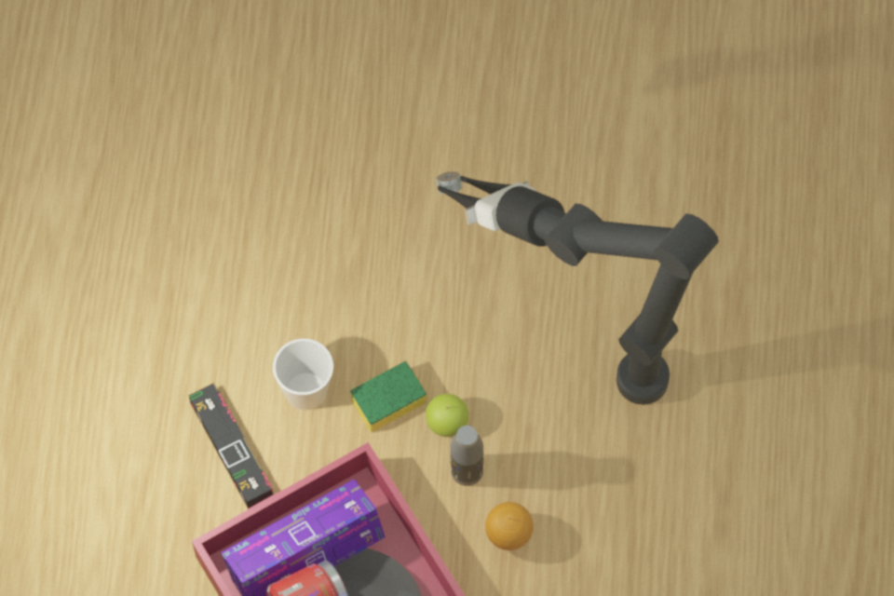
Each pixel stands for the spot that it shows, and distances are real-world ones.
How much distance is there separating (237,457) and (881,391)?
0.98 m

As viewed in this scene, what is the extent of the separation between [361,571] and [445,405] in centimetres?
27.8

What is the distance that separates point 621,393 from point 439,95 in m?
0.58

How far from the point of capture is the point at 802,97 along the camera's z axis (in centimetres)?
512.0

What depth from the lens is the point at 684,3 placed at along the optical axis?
5.19 meters

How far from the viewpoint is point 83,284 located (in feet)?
16.42

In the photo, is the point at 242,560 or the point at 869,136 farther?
the point at 869,136

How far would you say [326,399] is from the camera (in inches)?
194.00

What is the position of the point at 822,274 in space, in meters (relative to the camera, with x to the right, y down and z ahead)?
(0.578, -0.037, 5.002)

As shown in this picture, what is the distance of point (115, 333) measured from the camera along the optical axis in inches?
195.73

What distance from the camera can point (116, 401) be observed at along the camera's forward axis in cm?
492.8

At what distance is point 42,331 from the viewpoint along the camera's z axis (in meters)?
4.97

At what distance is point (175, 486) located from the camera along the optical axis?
4.87 meters

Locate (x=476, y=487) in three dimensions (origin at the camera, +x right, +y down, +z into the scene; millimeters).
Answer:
(44, 284, 4870)

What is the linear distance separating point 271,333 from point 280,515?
296 mm

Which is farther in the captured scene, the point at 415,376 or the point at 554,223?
the point at 415,376
